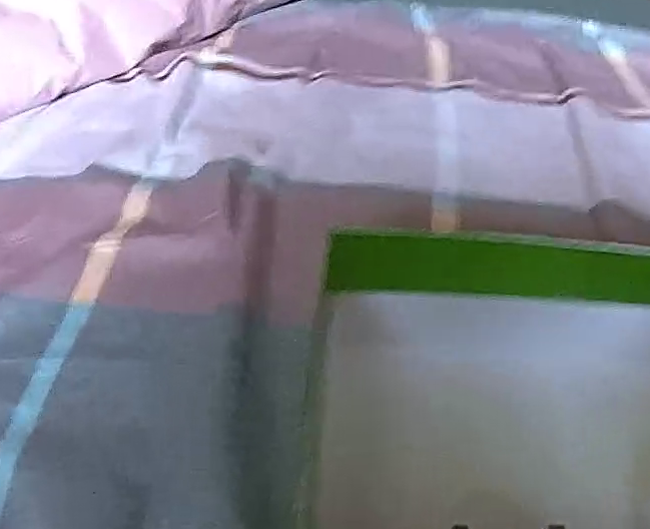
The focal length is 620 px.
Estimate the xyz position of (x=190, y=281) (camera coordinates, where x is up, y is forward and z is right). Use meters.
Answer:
(-0.007, 0.334, -0.074)

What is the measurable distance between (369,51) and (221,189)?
24.3cm

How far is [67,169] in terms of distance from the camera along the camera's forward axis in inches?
16.81

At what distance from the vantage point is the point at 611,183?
399mm

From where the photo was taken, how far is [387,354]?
290mm

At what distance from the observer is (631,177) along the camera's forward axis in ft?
1.339

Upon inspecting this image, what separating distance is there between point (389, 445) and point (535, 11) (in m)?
0.599

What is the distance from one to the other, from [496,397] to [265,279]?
0.138m

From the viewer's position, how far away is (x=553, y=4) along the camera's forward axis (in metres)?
0.704

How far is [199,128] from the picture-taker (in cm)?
45.3

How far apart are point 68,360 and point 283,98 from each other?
0.891 ft

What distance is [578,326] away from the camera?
0.271 meters

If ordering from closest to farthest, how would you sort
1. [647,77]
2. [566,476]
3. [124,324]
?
1. [566,476]
2. [124,324]
3. [647,77]

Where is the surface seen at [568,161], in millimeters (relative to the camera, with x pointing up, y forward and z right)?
(79, 422, 172)

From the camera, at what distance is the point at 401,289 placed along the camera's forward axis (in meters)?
0.266

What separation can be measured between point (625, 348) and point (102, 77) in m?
0.488

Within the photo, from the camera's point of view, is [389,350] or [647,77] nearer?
[389,350]

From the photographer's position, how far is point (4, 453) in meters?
0.261

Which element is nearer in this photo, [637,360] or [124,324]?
[637,360]

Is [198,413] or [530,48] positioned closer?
[198,413]

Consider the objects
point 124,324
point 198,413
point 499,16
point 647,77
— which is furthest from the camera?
point 499,16

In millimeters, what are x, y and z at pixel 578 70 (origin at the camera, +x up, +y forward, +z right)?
(196, 541, 229)

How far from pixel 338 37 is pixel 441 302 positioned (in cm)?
39.0
